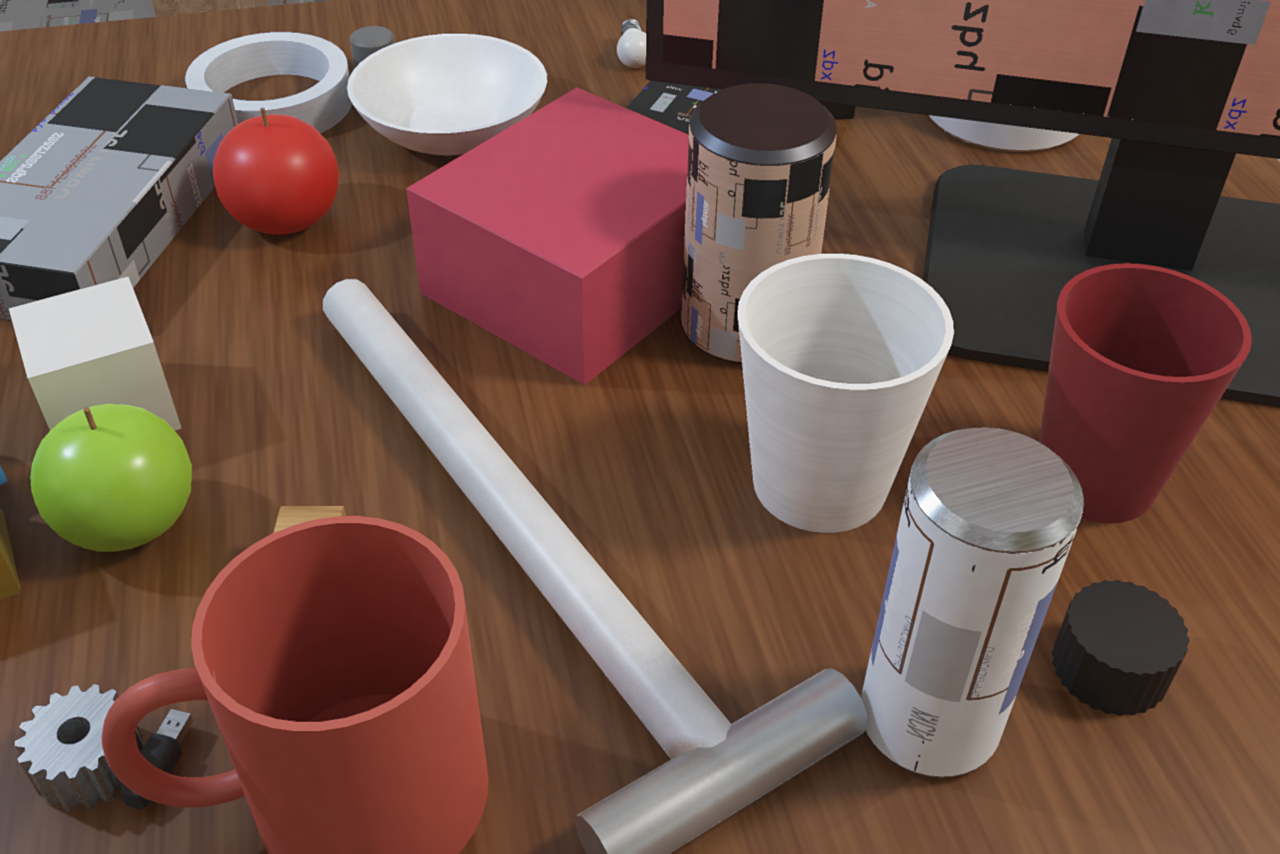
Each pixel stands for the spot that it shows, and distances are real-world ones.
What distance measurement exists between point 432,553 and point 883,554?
219 millimetres

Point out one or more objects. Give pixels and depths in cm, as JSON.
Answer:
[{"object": "cup", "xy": [1127, 407], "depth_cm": 51.3}]

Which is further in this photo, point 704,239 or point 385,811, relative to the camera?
point 704,239

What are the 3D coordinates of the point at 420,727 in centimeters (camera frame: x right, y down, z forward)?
(-6.6, 9.1, 39.2)

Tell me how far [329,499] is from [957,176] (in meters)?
0.405

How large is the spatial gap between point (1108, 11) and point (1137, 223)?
0.409 ft

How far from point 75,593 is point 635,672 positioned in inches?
9.40

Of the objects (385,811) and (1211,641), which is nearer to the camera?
(385,811)

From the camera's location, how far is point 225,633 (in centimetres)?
41.9

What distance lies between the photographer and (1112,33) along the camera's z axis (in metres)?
0.600

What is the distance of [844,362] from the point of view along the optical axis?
577 mm

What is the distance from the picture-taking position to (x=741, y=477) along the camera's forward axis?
587mm

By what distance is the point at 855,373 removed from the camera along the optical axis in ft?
1.896

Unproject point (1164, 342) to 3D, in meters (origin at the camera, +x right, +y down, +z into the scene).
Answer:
(0.227, -0.037, 0.562)

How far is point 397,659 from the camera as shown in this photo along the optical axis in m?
0.480

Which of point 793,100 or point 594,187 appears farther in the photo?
point 594,187

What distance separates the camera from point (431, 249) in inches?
25.64

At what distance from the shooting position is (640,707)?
1.570 ft
